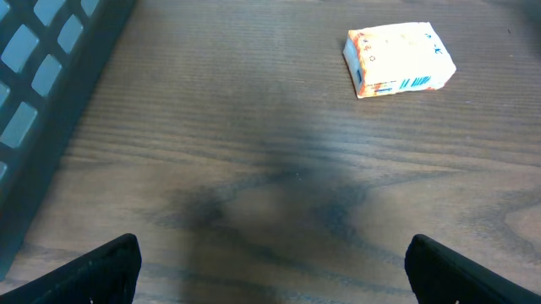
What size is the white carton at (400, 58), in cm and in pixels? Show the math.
True span ≈ 7.6 cm
Opposite edges: (348, 64), (448, 53)
Span in the image = √((448 − 348)² + (64 − 53)²) = 101 px
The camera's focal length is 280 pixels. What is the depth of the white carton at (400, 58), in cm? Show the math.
Distance from the camera = focal length × true span ÷ span in the image = 280 × 7.6 ÷ 101 = 21.1 cm
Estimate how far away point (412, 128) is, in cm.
21.5
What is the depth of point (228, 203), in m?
0.192
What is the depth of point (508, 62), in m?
0.241
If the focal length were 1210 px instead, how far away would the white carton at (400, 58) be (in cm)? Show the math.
Distance from the camera = focal length × true span ÷ span in the image = 1210 × 7.6 ÷ 101 = 91.0 cm
